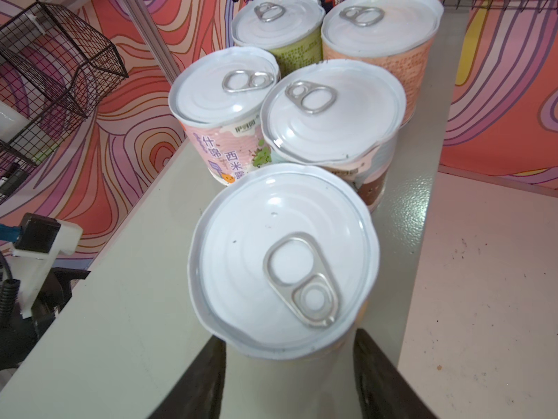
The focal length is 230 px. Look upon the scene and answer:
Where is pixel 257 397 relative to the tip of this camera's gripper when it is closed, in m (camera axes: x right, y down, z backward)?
(-0.012, 0.040, -0.027)

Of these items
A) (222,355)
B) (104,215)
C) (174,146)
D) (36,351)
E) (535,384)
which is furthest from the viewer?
(174,146)

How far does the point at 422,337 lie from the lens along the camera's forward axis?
403 millimetres

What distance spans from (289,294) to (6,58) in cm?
67.4

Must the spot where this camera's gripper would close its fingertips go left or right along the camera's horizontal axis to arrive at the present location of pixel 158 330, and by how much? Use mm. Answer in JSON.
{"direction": "left", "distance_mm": 76}

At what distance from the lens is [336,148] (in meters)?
0.112

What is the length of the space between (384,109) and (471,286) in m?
0.469

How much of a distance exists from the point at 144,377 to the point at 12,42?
0.635 m

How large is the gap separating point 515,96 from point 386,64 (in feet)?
1.496

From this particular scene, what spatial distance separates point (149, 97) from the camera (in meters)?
0.714

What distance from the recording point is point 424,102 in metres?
0.193

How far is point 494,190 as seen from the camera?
0.497 m

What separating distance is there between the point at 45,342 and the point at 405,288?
0.766 feet

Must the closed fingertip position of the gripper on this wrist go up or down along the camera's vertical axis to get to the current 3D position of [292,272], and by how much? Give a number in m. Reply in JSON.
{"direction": "up", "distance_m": 0.028}

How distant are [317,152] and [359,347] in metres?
0.079

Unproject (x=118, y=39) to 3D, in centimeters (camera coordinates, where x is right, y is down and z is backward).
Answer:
(-40.7, -40.4, -60.4)

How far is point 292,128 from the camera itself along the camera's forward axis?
12.4 cm

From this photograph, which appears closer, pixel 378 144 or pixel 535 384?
pixel 378 144

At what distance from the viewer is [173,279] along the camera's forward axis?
6.42 inches

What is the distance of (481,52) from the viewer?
1.259 ft

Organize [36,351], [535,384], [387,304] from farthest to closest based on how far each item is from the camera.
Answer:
[535,384], [36,351], [387,304]

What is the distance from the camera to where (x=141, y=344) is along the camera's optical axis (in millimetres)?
146

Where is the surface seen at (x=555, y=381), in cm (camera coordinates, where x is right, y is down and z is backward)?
(41.8, 24.2, -34.4)

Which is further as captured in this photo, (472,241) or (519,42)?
(472,241)

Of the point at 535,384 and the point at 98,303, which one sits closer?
the point at 98,303

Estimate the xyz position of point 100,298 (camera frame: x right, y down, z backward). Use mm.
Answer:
(-125, 58, -167)

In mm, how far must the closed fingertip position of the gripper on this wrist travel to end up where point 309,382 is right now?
44
